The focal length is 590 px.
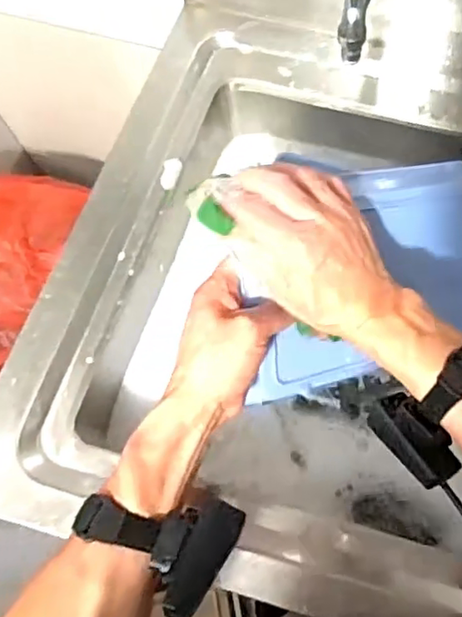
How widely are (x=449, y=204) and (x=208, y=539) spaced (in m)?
0.36

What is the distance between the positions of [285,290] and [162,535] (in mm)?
181

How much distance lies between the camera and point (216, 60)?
67.6 cm

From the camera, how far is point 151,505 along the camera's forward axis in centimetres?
40.7

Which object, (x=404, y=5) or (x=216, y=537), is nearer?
(x=216, y=537)

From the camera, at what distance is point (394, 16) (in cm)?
61.8

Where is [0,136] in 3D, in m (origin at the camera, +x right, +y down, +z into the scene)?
(-0.462, -0.359, 1.265)

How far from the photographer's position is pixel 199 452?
1.426 feet

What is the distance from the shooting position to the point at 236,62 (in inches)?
26.65

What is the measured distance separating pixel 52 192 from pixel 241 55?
1.576 feet

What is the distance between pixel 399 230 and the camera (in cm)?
52.3

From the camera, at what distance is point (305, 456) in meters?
0.61

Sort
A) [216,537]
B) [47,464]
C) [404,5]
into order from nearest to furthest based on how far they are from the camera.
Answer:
[216,537] → [47,464] → [404,5]

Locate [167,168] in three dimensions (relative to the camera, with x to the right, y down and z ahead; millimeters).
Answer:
(-63, -150, 626)

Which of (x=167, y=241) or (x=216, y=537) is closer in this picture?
(x=216, y=537)

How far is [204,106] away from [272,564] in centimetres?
46.5

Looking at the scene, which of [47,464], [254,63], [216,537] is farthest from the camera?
[254,63]

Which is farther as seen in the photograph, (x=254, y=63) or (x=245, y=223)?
(x=254, y=63)

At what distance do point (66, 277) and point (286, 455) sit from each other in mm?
282

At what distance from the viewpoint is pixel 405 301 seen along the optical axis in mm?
425

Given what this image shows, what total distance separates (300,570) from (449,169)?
38.9cm

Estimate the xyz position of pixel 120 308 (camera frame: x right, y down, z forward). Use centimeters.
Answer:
(-10.2, -0.3, 58.9)

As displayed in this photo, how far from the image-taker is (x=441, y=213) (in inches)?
21.05
